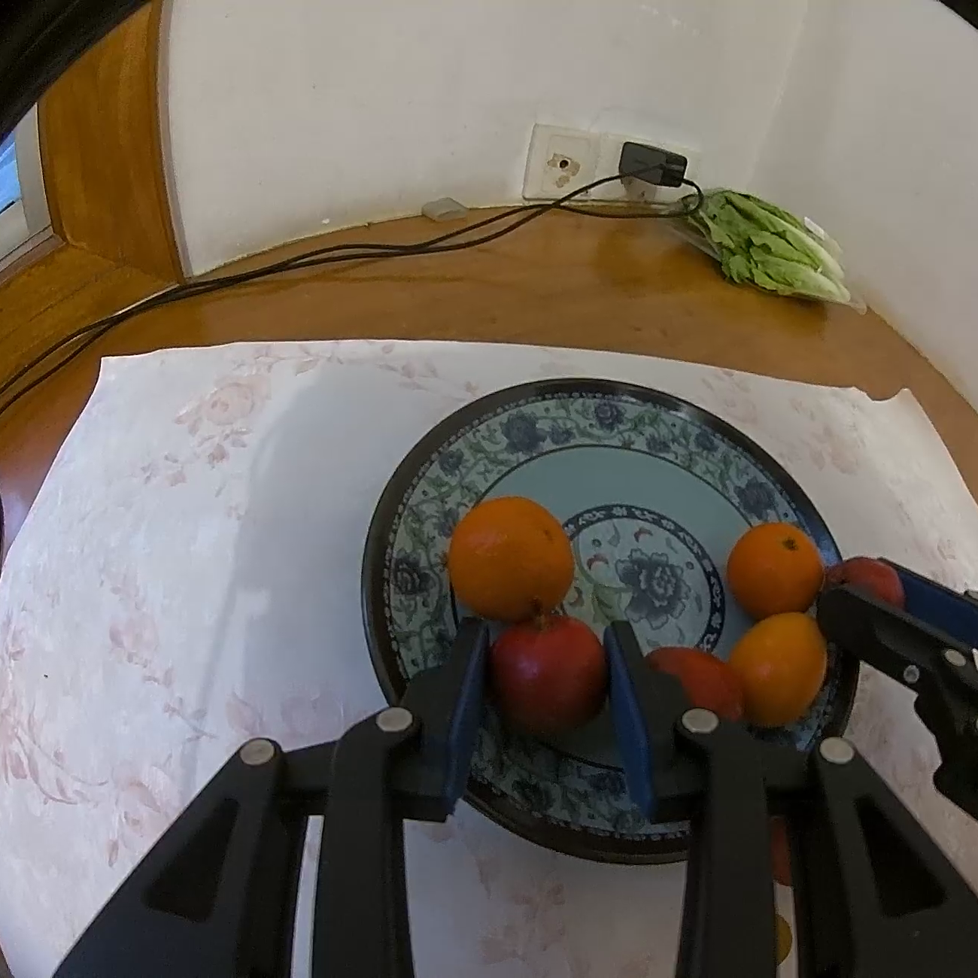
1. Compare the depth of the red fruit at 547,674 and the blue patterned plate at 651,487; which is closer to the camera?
That would be the red fruit.
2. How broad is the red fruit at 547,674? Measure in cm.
The red fruit at 547,674: about 2.8 cm.
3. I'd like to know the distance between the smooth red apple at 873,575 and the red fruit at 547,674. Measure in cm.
Somewhere around 10.9 cm.
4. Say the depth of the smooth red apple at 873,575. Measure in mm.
It's roughly 121 mm from the lens.
